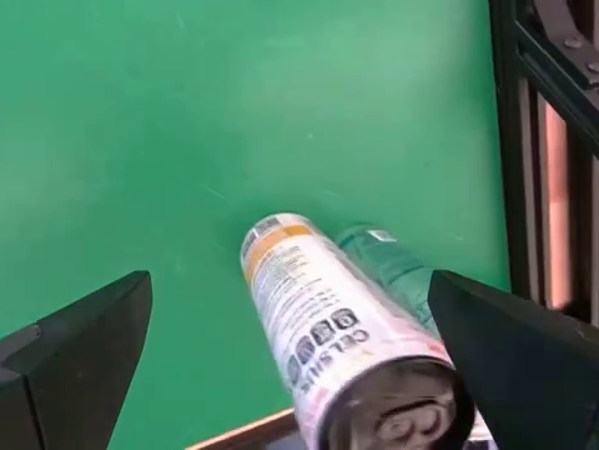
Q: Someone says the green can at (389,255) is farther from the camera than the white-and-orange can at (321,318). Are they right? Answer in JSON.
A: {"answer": "yes"}
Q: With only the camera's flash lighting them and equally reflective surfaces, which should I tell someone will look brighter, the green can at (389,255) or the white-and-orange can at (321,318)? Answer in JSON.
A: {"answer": "the white-and-orange can"}
